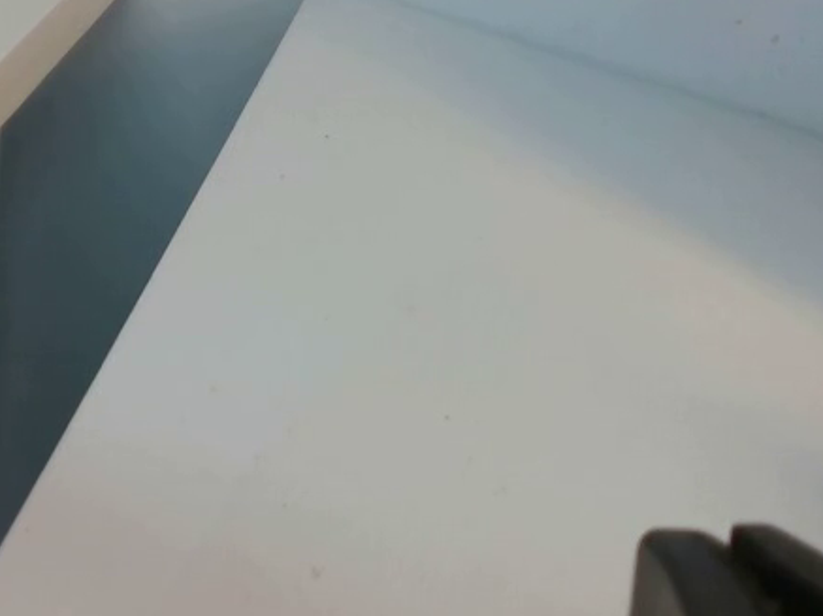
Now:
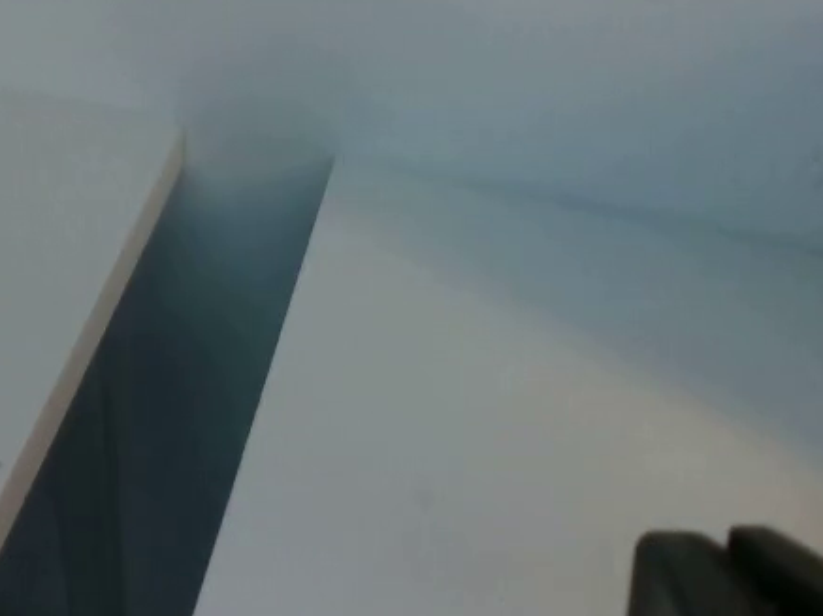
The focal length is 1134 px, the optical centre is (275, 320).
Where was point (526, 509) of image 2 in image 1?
[525, 326]
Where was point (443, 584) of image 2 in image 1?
[423, 384]
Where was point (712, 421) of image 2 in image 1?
[740, 276]
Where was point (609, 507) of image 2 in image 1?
[625, 338]
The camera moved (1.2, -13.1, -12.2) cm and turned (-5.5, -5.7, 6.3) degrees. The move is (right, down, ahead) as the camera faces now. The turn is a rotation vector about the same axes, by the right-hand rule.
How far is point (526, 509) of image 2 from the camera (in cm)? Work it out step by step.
Match in image 1: (525, 326)
Lens distortion: small
Without the rotation = (525, 326) rotated by (5.5, 5.7, -6.3) degrees = (641, 181)
Shift in y = 181 - 509 = -328 px
Pixels from centre = 181 - 320 = -139 px
Depth = (focal length * move down - pixels from centre * move ahead) / shift = (1134 * (-13.1) - (-139) * (-12.2)) / (-328) = (-14855.4 - 1695.8) / (-328) = -16551.2 / (-328) = 50.5 cm
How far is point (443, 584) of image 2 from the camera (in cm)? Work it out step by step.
Match in image 1: (423, 384)
Lens distortion: small
Without the rotation = (423, 384) rotated by (5.5, 5.7, -6.3) degrees = (540, 252)
Shift in y = 252 - 584 = -332 px
Pixels from centre = 252 - 320 = -68 px
Depth = (focal length * move down - pixels from centre * move ahead) / shift = (1134 * (-13.1) - (-68) * (-12.2)) / (-332) = (-14855.4 - 829.6) / (-332) = -15685 / (-332) = 47.2 cm
